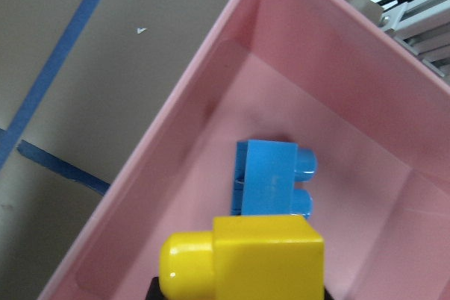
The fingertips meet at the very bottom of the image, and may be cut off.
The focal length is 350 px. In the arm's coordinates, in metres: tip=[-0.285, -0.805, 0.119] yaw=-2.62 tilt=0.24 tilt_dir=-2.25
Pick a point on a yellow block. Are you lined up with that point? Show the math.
Yellow block: pixel (260, 282)
Spot straight below the gripper: (240, 291)
Offset right in the image ≈ -0.005 m (measured in the arm's xy plane; from this camera angle, the point appears right of the landing spot)
Offset up in the image ≈ 0.019 m
Image right, in the arm's axes = (cos(yaw), sin(yaw)) = (cos(-2.62), sin(-2.62)) = (-0.867, -0.498)
Image up, in the arm's axes = (-sin(yaw), cos(yaw)) = (0.498, -0.867)
Move = offset right × image right + offset up × image up = -0.005 × (-0.867, -0.498) + 0.019 × (0.498, -0.867) = (0.014, -0.014) m
Target = tip + move = (-0.285, -0.805) + (0.014, -0.014) = (-0.271, -0.819) m
Length of the move = √(0.014² + (-0.014)²) = 0.01980 m
Lined up (within 0.02 m)? 0.01980 < 0.02, so yes
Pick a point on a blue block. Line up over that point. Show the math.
Blue block: pixel (271, 176)
Spot straight below the gripper: (240, 291)
Offset right in the image ≈ 0.048 m
Offset up in the image ≈ 0.048 m
Image right, in the arm's axes = (cos(yaw), sin(yaw)) = (cos(-2.62), sin(-2.62)) = (-0.867, -0.498)
Image up, in the arm's axes = (-sin(yaw), cos(yaw)) = (0.498, -0.867)
Move = offset right × image right + offset up × image up = 0.048 × (-0.867, -0.498) + 0.048 × (0.498, -0.867) = (-0.018, -0.066) m
Target = tip + move = (-0.285, -0.805) + (-0.018, -0.066) = (-0.303, -0.871) m
Length of the move = √((-0.018)² + (-0.066)²) = 0.068 m
Lined up before moving (within 0.02 m)? 0.068 ≥ 0.02, so no
